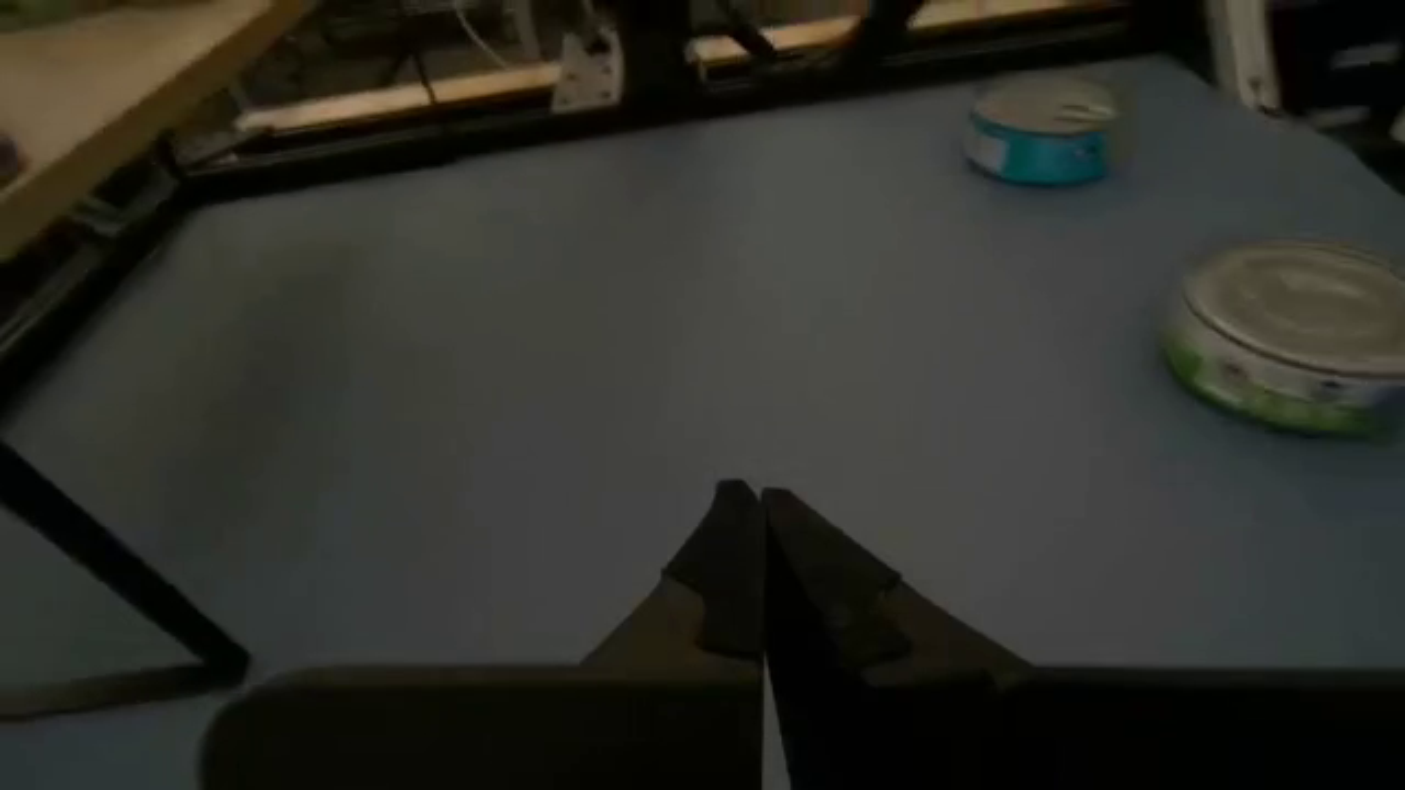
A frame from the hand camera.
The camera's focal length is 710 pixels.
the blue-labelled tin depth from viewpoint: 0.395 meters
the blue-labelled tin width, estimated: 0.071 meters
